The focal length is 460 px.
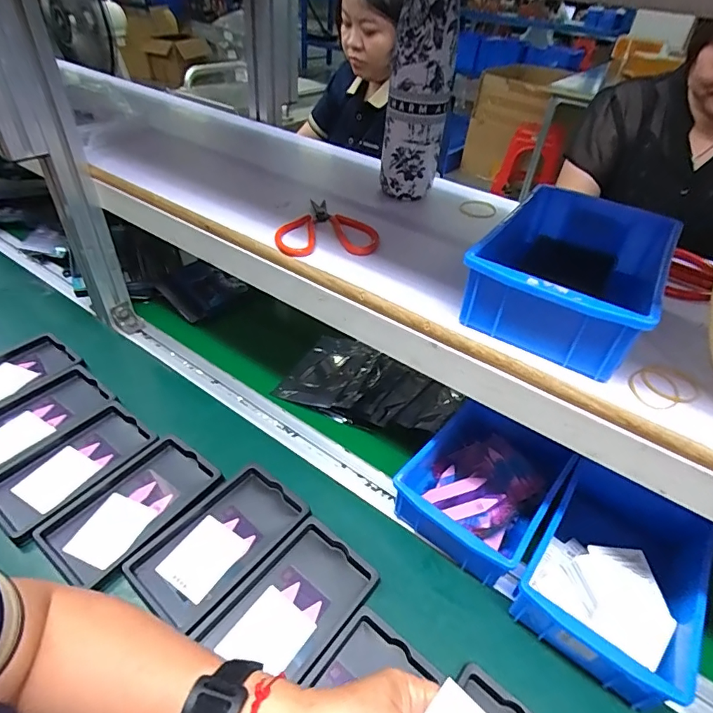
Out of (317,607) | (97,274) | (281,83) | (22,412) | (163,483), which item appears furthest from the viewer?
(281,83)

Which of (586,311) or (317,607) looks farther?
(317,607)

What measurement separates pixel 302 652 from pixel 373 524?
14.0 cm

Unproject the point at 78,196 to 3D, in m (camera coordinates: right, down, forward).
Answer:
(-0.358, -0.206, 0.591)

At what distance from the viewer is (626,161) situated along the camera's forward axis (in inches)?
32.36

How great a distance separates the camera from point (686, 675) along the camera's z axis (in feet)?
1.16

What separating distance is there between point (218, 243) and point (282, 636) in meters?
0.38

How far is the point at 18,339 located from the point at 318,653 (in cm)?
57.2

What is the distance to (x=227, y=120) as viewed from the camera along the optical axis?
0.73 meters

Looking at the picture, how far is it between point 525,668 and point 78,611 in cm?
36.0

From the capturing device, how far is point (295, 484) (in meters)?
0.53

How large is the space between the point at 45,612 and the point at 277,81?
0.75m

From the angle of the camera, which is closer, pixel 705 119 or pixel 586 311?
pixel 586 311

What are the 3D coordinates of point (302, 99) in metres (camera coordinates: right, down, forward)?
(-0.144, -0.688, 1.228)

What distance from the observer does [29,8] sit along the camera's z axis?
47.2 centimetres

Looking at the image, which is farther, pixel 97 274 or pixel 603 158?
pixel 603 158

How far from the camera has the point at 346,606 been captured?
0.42 metres

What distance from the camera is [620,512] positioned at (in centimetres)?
48.3

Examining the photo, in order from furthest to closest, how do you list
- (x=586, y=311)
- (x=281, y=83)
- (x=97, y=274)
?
(x=281, y=83) → (x=97, y=274) → (x=586, y=311)

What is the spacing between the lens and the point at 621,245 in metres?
0.43

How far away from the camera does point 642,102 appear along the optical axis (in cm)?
80.6

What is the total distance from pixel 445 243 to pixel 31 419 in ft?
1.72

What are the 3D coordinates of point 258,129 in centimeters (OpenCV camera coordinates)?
(-15.4, -35.7, 72.2)
